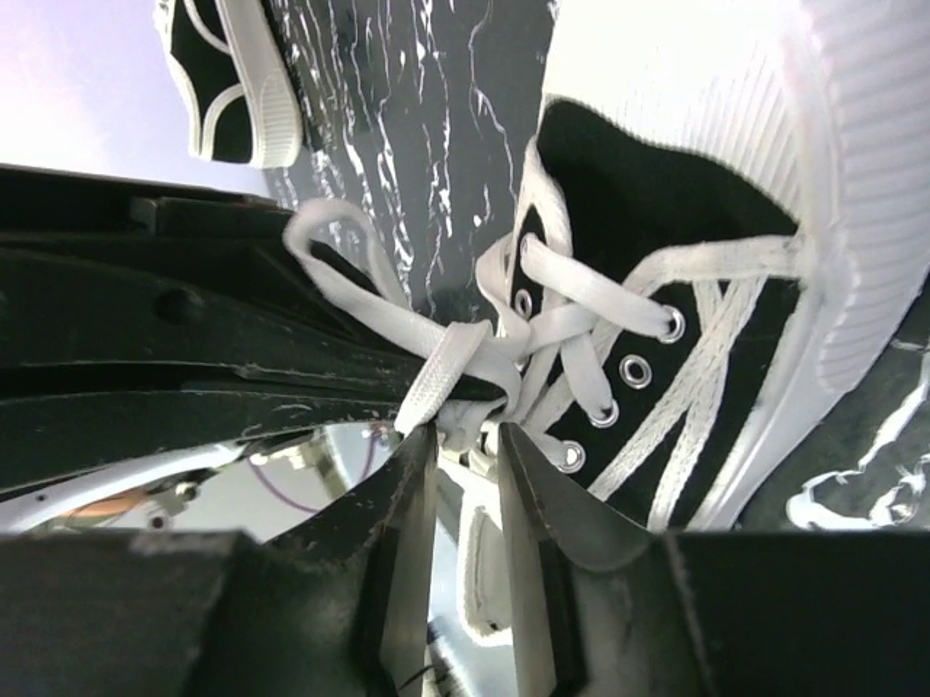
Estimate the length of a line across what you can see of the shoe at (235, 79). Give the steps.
Physical size ~ 7.9 cm
Edges: (181, 94), (283, 67)
Size in the image = sqrt((283 - 181)**2 + (94 - 67)**2) = 106 px
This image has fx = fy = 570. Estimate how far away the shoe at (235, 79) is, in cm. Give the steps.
Distance = focal length * physical size / size in the image = 570 * 7.9 / 106 = 42.5 cm
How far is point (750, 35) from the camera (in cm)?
9.8
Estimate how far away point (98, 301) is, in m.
0.110
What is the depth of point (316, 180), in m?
0.501
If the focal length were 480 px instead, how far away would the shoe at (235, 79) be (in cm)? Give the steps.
Distance = focal length * physical size / size in the image = 480 * 7.9 / 106 = 35.8 cm
